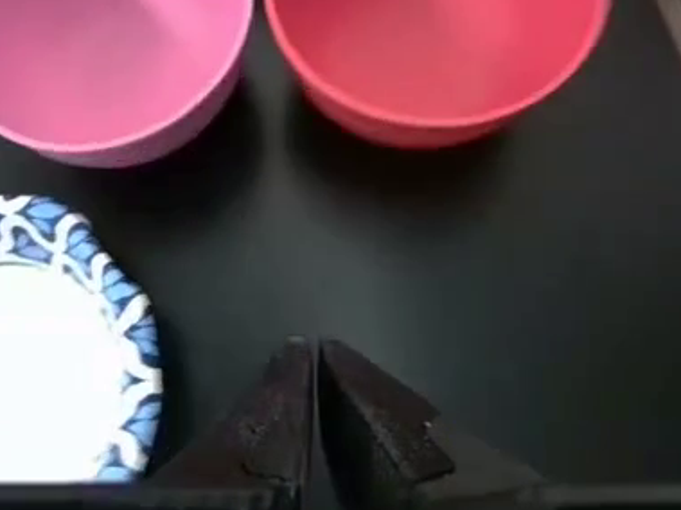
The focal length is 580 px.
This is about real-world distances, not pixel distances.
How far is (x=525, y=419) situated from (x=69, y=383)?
222 millimetres

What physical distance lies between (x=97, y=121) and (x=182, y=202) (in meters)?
0.062

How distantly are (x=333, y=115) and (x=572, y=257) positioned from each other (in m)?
0.141

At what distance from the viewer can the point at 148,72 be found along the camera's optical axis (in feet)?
1.017

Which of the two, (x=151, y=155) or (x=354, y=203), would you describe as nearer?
(x=151, y=155)

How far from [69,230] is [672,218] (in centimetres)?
29.8

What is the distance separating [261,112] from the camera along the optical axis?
323mm

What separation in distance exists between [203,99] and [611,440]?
0.243 meters

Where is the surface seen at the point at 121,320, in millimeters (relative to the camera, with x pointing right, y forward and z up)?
(-97, 247, -29)

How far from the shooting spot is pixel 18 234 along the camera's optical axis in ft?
0.868

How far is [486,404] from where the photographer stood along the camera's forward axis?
289 mm

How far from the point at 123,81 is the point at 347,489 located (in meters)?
0.286

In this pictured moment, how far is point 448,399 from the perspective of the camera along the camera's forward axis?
28.8 centimetres

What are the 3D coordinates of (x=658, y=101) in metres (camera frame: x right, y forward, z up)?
(0.168, 0.336, 0.082)

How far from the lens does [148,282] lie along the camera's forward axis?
0.295m

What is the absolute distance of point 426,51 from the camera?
0.326 meters

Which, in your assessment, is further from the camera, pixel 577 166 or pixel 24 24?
pixel 577 166

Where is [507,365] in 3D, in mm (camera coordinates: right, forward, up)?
(79, 294, -54)

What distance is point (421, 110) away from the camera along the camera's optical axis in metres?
0.316

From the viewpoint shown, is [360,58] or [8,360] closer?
[8,360]

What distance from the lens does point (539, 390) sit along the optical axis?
29.2 cm
